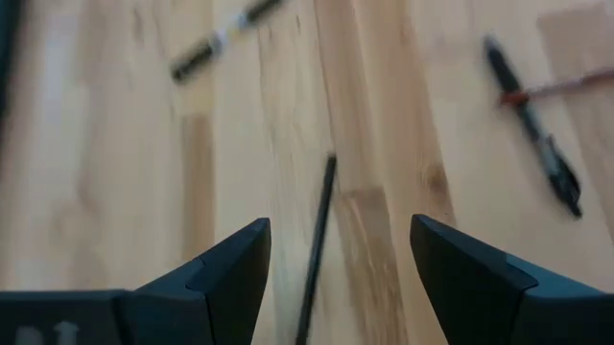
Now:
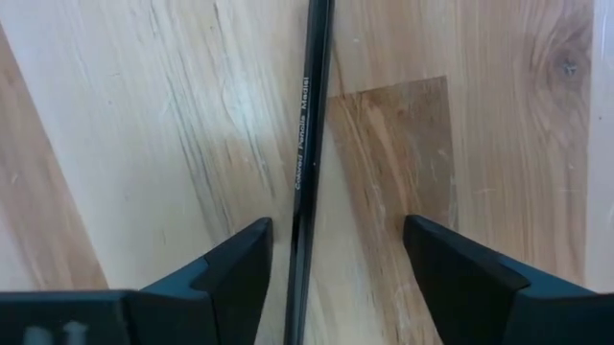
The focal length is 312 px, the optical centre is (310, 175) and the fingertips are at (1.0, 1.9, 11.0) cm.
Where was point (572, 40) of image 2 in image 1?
[437, 174]
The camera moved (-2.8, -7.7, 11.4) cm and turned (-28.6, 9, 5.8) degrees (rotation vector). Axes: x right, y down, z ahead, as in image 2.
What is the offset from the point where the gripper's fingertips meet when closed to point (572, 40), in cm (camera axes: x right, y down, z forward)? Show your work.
In image 1: (437, 174)
Lens distortion: small
With the camera's turn undone = (437, 174) rotated by (28.6, -9, -5.8) degrees = (387, -4)
Parallax in x = 387 - 572 = -185 px
Pixels from centre = 387 - 310 = 77 px
Depth = (focal length × move right - pixels from centre × move ahead) / parallax = (312 × (-2.8) - 77 × 11.4) / (-185) = (-873.6 - 877.8) / (-185) = -1751.4 / (-185) = 9.5 cm
Right of the camera ≈ 8.1 cm
Down from the camera ≈ -4.2 cm
From the fingertips = (right, down, depth) - fingertips = (8.1, -4.2, 9.5) - (1.0, 1.9, 11.0) = (7.1, -6.1, -1.5) cm
If I closed now, would that point be between the fingertips? no
